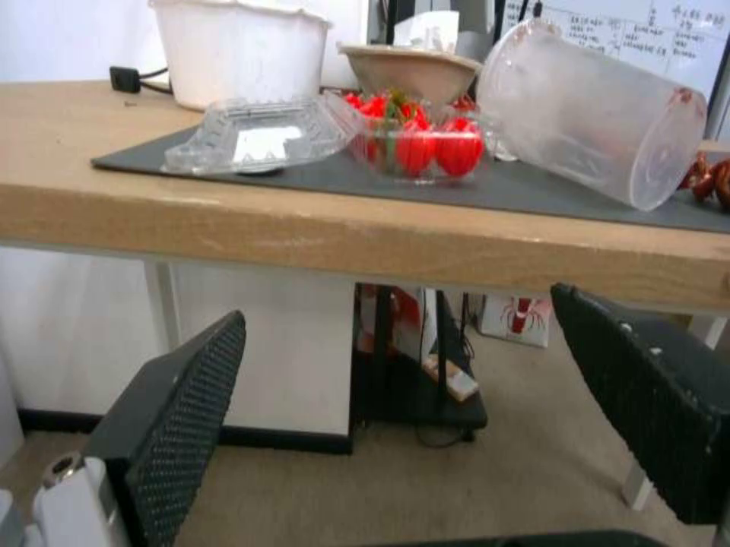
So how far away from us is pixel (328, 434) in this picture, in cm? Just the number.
103.0
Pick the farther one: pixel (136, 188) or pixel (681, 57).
pixel (681, 57)
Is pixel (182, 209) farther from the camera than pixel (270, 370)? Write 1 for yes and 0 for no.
0
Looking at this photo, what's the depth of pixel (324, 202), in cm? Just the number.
18.3
